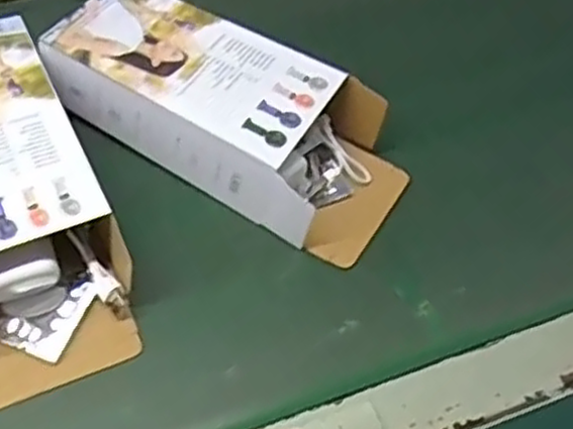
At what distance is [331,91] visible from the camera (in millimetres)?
511

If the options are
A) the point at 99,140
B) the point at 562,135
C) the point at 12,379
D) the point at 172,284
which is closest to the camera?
the point at 12,379

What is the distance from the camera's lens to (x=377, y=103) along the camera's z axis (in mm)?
519

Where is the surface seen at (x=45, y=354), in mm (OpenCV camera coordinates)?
(-138, 81, 425)

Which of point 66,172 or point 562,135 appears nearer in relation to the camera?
point 66,172

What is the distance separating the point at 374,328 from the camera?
1.519 ft

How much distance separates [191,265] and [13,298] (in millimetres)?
109

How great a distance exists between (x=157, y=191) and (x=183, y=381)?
0.14 m

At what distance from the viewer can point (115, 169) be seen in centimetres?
50.7

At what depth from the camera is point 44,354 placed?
0.42 metres

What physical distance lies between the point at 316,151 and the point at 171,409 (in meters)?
0.21

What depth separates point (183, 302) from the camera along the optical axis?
455 millimetres

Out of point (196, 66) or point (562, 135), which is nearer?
point (196, 66)

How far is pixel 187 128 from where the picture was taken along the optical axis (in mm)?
482

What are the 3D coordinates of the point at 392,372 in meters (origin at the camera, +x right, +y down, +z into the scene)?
(0.061, 0.091, 0.444)

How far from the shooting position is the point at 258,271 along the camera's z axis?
0.47m

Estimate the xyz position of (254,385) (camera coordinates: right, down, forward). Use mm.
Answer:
(-18, 96, 426)

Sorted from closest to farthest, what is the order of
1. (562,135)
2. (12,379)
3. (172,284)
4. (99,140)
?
(12,379) < (172,284) < (99,140) < (562,135)

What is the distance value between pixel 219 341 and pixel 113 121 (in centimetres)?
17.8

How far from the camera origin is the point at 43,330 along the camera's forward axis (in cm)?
43.2

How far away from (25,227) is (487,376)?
0.28 m

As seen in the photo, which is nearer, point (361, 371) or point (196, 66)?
point (361, 371)

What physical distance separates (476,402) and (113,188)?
26.0 centimetres
